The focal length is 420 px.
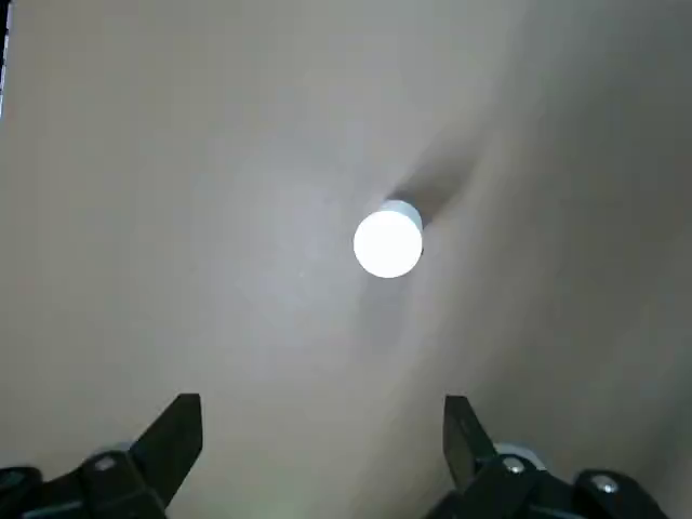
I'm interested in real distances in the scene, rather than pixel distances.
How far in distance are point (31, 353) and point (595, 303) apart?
0.848m

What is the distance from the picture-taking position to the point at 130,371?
659mm

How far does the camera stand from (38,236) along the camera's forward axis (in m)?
0.631

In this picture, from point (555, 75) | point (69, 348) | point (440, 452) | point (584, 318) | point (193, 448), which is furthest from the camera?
point (69, 348)

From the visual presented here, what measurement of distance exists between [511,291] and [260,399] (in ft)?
1.289

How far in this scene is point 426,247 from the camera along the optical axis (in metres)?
0.538

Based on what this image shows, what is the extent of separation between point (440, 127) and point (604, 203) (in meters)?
0.214

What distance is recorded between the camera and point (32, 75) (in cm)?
57.4

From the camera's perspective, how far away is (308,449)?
63.6 centimetres

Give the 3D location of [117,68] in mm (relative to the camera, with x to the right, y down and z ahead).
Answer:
(-307, -262, 553)

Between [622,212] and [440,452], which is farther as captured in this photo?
[440,452]

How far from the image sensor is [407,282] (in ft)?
1.814

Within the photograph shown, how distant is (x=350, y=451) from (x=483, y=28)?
587 mm

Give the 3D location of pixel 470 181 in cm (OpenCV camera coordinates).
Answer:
(15.0, -10.3, 51.1)

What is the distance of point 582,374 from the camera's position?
0.541 meters

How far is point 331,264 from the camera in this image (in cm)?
56.5

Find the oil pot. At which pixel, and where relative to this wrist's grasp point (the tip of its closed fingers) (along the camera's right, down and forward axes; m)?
[388, 241], offset (0.044, -0.072, 0.212)

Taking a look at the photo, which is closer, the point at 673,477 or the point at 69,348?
the point at 673,477
